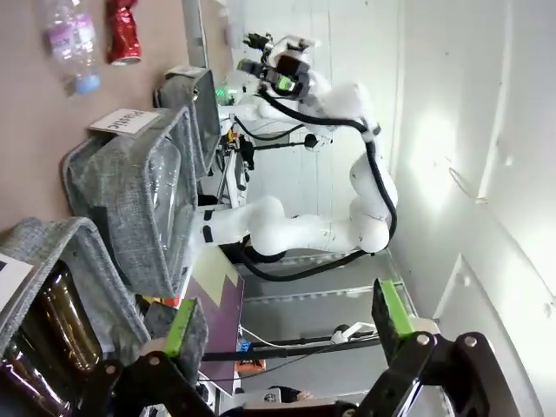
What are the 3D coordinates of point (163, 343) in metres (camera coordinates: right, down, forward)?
(-0.042, 0.047, 0.103)

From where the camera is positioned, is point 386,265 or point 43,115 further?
point 386,265

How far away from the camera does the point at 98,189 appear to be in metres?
0.318

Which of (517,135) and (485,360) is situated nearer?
(485,360)

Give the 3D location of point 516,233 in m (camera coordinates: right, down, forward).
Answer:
(1.491, 0.125, 1.572)

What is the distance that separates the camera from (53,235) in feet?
0.710

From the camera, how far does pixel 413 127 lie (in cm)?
290.2

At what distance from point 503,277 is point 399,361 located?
2.222 metres

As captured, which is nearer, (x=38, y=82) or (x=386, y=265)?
(x=38, y=82)

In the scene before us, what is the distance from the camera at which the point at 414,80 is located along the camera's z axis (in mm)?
2691

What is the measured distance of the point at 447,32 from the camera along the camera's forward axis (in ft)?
6.373

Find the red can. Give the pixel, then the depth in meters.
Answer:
[122,29], 0.394 meters

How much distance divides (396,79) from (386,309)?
11.132 feet

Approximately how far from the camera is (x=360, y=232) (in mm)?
884

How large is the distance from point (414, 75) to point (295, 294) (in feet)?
8.963

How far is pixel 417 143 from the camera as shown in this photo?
286.0 cm

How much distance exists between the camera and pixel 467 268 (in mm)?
2151

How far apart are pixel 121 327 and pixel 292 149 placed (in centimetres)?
310.1
